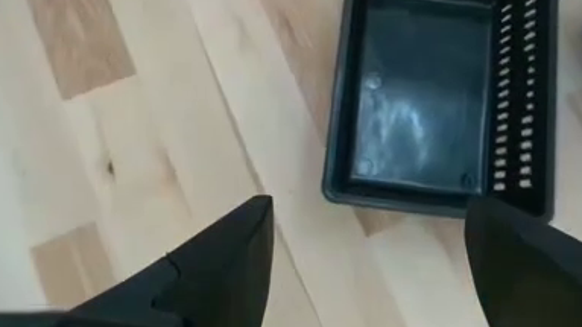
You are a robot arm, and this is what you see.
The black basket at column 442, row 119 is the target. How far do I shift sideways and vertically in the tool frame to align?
64 millimeters to the right, 44 millimeters down

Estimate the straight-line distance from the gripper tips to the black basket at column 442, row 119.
207 millimeters

